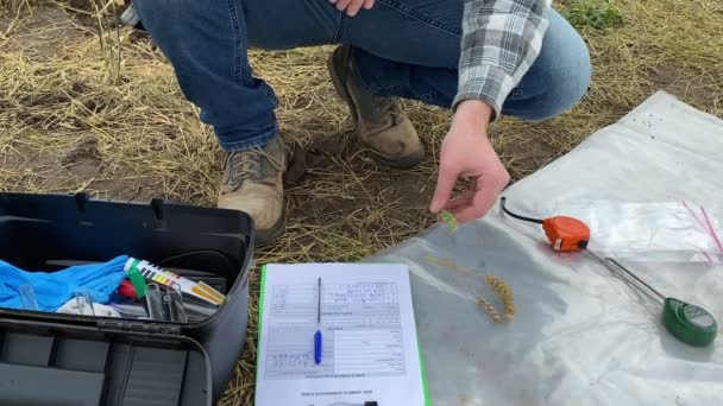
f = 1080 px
Question: would the work boot @ (376, 116) be more than 0.2 m across
Answer: no

Question: Let me know the depth of the clear plastic bag. (in m)
Answer: 1.78 m

Question: How long is the clear plastic bag from one end to the other? (in m)
Answer: 0.29 m

Question: Please tell me whether the metal rod @ (628, 272) or the work boot @ (376, 116) is farther from the camera.
Answer: the work boot

Question: Could you tell me how long the blue pen is in the real world? (in m)
Answer: 0.13 m

Question: Looking at this photo, what's the depth of the blue pen? (in m)
Answer: 1.60 m

